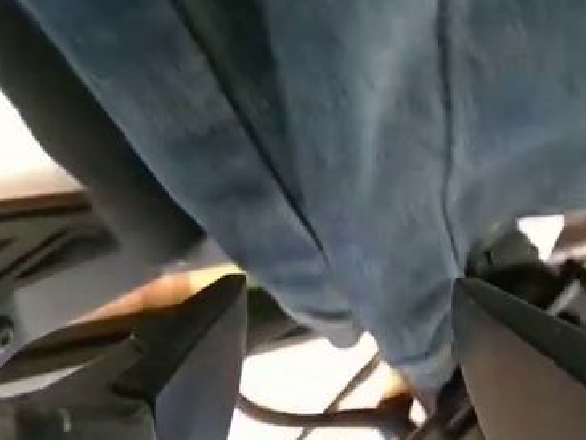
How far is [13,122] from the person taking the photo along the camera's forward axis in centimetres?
14.4

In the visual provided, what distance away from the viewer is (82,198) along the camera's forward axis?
0.547 feet

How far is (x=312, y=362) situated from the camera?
0.27 metres

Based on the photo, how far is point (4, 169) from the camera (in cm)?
15.1

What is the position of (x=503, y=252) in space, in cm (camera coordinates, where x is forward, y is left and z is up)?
(15.0, -6.1, -0.9)

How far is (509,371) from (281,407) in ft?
0.72

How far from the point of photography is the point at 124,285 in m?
0.16

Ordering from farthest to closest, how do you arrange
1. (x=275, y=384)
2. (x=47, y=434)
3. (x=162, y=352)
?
(x=275, y=384) → (x=162, y=352) → (x=47, y=434)

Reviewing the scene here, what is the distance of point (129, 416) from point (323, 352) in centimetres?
22.1

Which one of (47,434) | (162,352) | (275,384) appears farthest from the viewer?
(275,384)

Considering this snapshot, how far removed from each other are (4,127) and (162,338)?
0.10 meters

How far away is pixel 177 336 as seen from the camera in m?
0.08

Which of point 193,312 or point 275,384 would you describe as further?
point 275,384

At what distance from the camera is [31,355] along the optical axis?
0.18 metres

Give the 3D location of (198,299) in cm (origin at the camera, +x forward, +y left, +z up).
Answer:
(9.2, 1.7, -1.4)

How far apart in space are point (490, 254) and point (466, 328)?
57 mm

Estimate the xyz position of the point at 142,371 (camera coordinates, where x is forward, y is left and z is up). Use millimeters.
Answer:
(66, 19, -19)

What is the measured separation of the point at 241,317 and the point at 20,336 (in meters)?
0.07

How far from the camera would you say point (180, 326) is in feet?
0.26

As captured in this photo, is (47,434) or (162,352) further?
(162,352)

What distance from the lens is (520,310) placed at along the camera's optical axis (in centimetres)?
8.6

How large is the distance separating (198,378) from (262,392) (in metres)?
0.20
